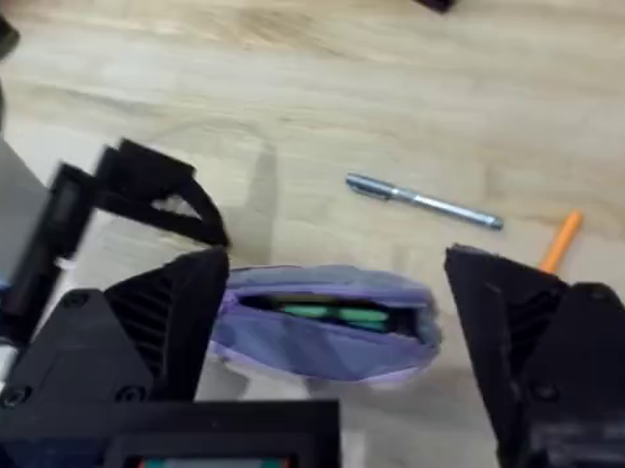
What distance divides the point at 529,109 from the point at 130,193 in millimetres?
346

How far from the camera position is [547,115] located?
419mm

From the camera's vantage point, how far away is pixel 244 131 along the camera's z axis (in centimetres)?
48.5

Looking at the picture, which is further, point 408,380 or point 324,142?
point 324,142

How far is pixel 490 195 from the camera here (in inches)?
16.13

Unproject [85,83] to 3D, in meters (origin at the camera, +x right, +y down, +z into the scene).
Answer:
(-0.259, -0.172, 0.553)

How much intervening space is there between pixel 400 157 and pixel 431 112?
55mm

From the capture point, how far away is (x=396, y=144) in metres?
0.443

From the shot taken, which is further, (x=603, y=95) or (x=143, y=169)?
(x=603, y=95)

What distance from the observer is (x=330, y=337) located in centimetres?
32.4

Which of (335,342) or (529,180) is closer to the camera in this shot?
(335,342)

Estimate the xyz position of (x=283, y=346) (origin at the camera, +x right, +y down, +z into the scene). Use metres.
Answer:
(-0.021, 0.082, 0.349)

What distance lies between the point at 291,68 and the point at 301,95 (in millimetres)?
37

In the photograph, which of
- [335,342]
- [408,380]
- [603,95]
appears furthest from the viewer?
[603,95]

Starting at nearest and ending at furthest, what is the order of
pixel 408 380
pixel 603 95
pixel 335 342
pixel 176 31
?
pixel 335 342
pixel 408 380
pixel 603 95
pixel 176 31

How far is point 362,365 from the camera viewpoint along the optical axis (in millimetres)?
345

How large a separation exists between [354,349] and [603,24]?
38.5 cm

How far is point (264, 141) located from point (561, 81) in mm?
285

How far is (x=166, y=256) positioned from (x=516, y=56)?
0.385 meters

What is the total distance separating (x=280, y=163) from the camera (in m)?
0.465

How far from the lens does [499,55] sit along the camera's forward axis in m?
0.448

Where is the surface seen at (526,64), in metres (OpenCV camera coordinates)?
(0.202, -0.161, 0.439)

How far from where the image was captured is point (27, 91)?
569 millimetres
